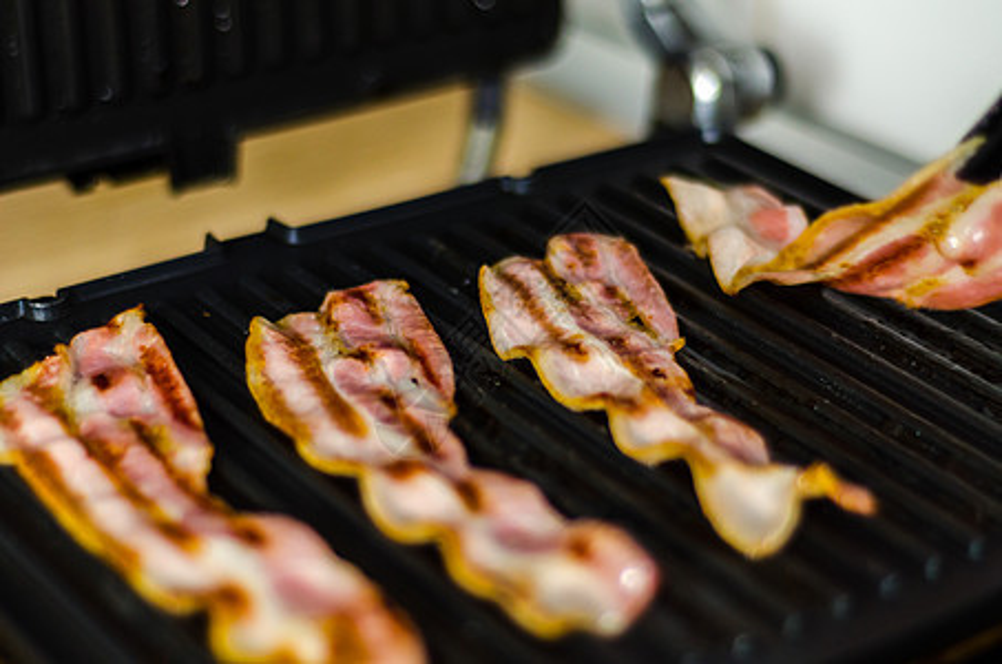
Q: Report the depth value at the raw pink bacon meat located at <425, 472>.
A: 577 mm from the camera.
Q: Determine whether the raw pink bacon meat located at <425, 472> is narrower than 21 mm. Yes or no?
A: No
